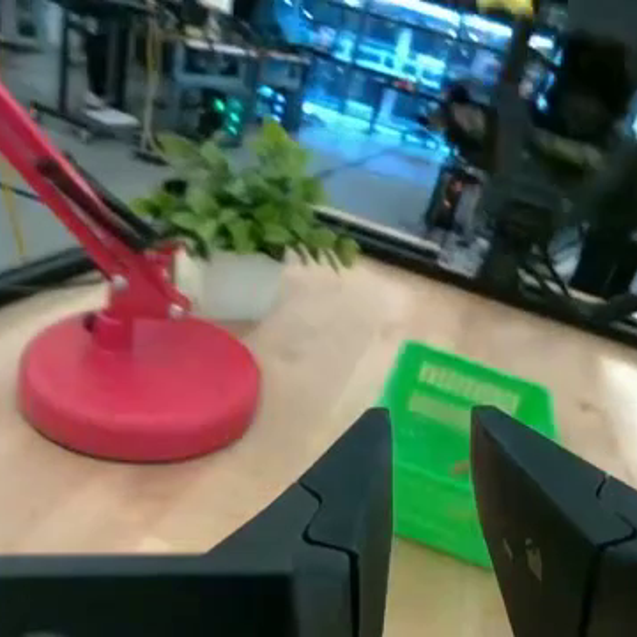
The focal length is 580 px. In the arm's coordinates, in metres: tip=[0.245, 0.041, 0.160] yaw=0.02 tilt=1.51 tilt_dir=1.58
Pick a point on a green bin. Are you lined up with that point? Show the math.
Green bin: at (437, 386)
Going straight down, the gripper lands: below the image
Offset right in the image ≈ 0.076 m
Offset up in the image ≈ 0.282 m
Image right, in the arm's axes = (cos(yaw), sin(yaw)) = (cos(0.02), sin(0.02)) = (1.000, 0.020)
Image up, in the arm's axes = (-sin(yaw), cos(yaw)) = (-0.020, 1.000)
Move = offset right × image right + offset up × image up = 0.076 × (1.000, 0.020) + 0.282 × (-0.020, 1.000) = (0.070, 0.284) m
Target = tip + move = (0.245, 0.041) + (0.070, 0.284) = (0.315, 0.325) m
Distance to move = √(0.070² + 0.284²) = 0.292 m
Lined up (within 0.02 m)? 0.292 ≥ 0.02, so no
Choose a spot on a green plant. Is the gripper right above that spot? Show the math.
Green plant: at (230, 209)
Going straight down, the gripper lands: below the image
Offset right in the image ≈ -0.106 m
Offset up in the image ≈ 0.332 m
Image right, in the arm's axes = (cos(yaw), sin(yaw)) = (cos(0.02), sin(0.02)) = (1.000, 0.020)
Image up, in the arm's axes = (-sin(yaw), cos(yaw)) = (-0.020, 1.000)
Move = offset right × image right + offset up × image up = -0.106 × (1.000, 0.020) + 0.332 × (-0.020, 1.000) = (-0.113, 0.330) m
Target = tip + move = (0.245, 0.041) + (-0.113, 0.330) = (0.132, 0.371) m
Distance to move = √((-0.113)² + 0.330²) = 0.349 m
Lined up (within 0.02 m)? 0.349 ≥ 0.02, so no
